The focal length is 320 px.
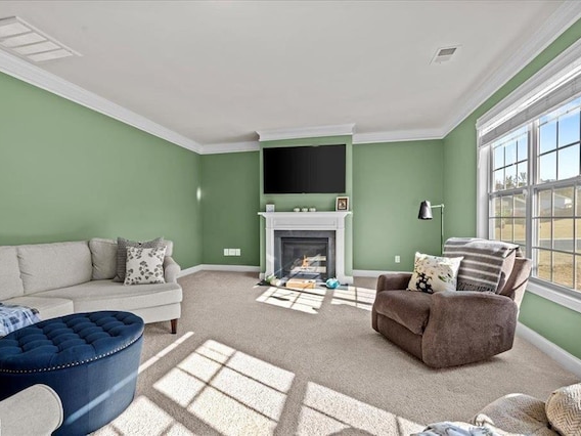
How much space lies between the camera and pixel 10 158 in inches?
112

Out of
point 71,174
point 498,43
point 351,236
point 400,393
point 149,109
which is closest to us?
point 400,393

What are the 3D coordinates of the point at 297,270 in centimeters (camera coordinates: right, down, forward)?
(11, 90, 551)

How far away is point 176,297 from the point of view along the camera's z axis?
291 cm

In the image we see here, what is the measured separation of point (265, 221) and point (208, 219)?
1402 millimetres

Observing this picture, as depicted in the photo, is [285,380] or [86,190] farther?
[86,190]

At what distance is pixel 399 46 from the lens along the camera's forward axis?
280 centimetres

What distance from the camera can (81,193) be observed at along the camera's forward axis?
363 centimetres

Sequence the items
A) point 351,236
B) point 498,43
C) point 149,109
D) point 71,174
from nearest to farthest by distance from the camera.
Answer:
point 498,43 → point 71,174 → point 149,109 → point 351,236

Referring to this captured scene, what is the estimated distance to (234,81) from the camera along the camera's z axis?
3.41m

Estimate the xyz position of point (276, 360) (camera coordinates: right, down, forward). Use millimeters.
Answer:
(-109, 1086, 2435)

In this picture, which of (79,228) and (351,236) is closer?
(79,228)

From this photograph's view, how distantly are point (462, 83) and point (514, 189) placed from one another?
1.30 meters

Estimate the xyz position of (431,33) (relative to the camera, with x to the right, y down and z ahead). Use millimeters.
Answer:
(1124, -1483, 2621)

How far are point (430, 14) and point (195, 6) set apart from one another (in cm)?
169

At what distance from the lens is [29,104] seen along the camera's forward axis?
3031mm

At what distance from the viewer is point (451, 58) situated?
3.04m

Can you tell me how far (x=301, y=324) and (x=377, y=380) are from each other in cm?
120

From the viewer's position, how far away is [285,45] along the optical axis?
8.95 feet

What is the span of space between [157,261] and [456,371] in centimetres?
275

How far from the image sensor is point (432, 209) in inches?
219

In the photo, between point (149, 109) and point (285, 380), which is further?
point (149, 109)

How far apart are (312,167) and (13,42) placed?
3923 mm
